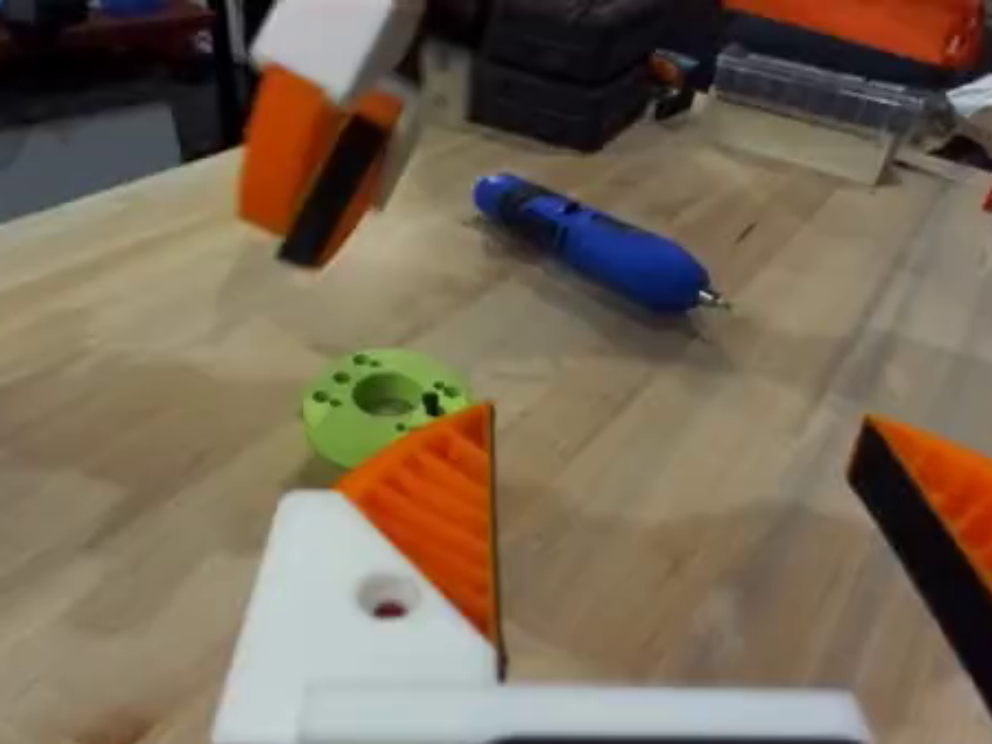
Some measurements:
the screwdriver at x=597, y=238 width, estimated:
5 centimetres.
